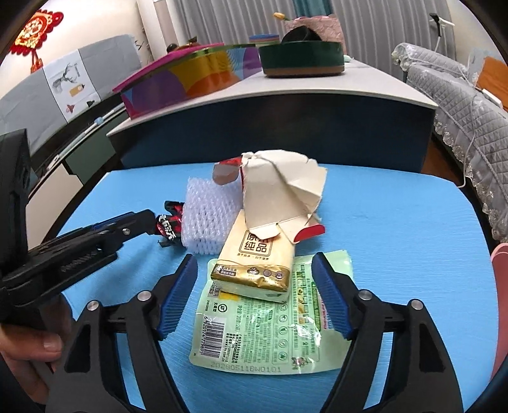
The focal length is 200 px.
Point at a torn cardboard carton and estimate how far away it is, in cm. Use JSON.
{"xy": [283, 184], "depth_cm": 14.5}
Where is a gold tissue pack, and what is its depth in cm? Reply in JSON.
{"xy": [253, 267], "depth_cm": 13.0}
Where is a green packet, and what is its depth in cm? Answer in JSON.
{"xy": [240, 334], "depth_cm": 12.1}
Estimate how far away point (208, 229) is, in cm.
16.2
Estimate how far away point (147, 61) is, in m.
1.292
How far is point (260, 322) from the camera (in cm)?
12.4
